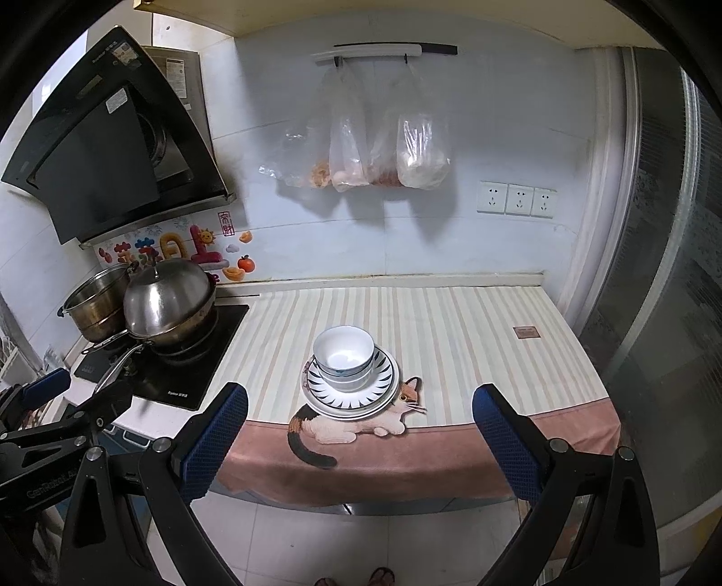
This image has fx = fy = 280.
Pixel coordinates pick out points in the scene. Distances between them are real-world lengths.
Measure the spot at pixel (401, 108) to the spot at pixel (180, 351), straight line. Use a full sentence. The distance of the spot at pixel (401, 108) from the spot at pixel (180, 351) is about 790mm.
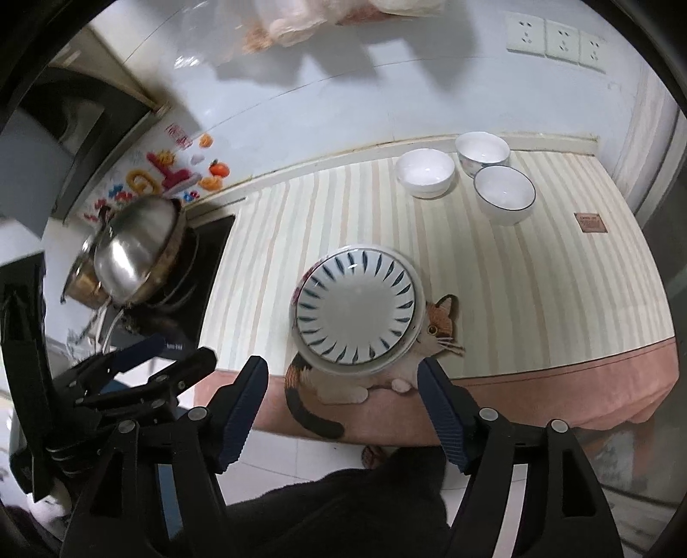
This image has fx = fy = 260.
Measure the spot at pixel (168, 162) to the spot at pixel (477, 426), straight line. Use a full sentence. The distance of the spot at pixel (168, 162) from the spot at pixel (477, 426) is about 797mm.
